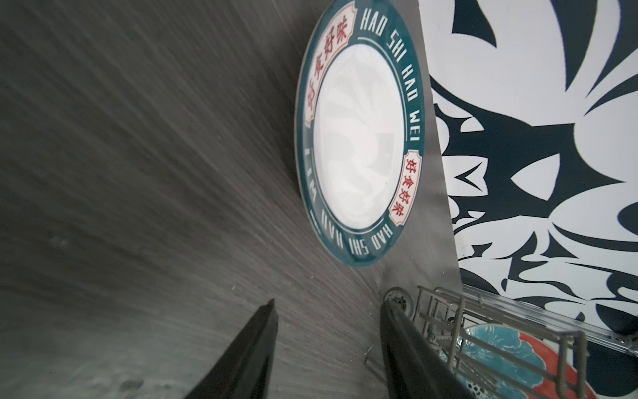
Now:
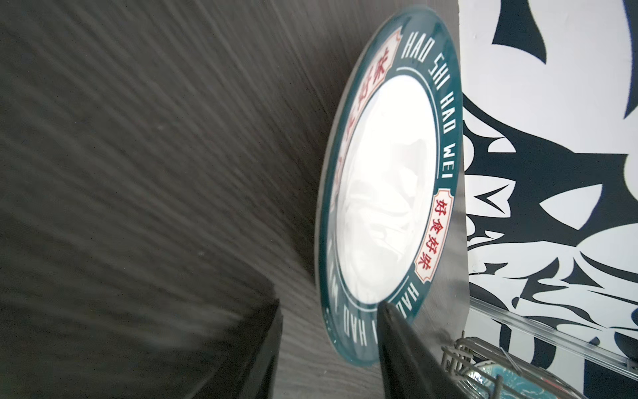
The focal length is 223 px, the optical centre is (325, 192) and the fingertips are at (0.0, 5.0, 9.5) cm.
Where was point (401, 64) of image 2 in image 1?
[361, 34]
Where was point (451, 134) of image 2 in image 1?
[414, 101]
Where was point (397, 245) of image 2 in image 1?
[373, 195]
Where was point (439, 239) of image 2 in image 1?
[410, 192]
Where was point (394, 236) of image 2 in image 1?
[370, 189]
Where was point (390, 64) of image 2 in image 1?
[350, 31]
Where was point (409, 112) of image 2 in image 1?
[375, 78]
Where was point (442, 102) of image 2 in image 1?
[404, 73]
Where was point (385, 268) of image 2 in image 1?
[363, 210]
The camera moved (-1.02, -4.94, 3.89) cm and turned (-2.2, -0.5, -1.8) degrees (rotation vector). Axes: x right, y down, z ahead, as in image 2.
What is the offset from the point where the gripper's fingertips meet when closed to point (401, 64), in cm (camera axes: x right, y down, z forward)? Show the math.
Same point in image 1: (361, 34)
Lens distortion: small, but non-square pixels can throw off triangulation
Estimated depth ≈ 12.6 cm
Right of the camera ≈ 4.3 cm
Down from the camera ≈ -6.7 cm
From the fingertips = (right, down, depth) - fingertips = (4.3, -6.7, 12.6) - (0.0, 5.0, 9.5) = (4.3, -11.7, 3.1) cm
Between the fingers? no
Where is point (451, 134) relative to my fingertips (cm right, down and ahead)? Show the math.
Same point in image 1: (414, 101)
Lens distortion: small, but non-square pixels can throw off triangulation
Estimated depth ≈ 20.2 cm
Right of the camera ≈ 11.4 cm
Down from the camera ≈ -4.9 cm
From the fingertips = (right, down, depth) - fingertips = (11.4, -4.9, 20.2) - (0.0, 5.0, 9.5) = (11.4, -9.9, 10.7) cm
Between the fingers? no
